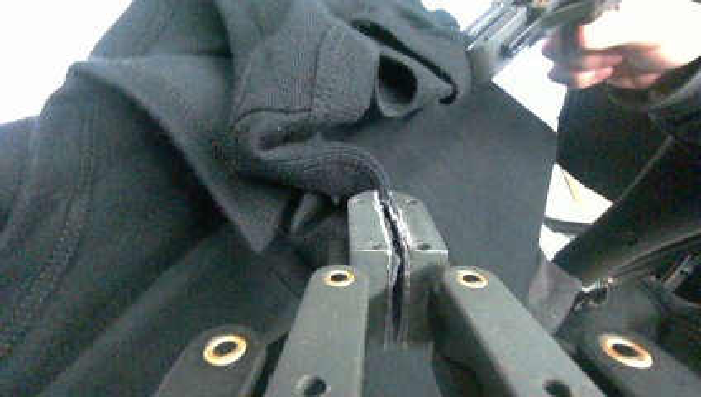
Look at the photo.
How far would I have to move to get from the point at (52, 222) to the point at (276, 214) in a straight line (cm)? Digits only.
7.4
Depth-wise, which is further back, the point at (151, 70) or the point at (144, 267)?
point at (144, 267)
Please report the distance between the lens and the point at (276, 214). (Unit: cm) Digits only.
10.3
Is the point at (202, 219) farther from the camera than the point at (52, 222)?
yes
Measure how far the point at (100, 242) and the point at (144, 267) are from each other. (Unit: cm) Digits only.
1.6
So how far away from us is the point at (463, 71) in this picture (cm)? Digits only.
19.5
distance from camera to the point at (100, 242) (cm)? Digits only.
11.8
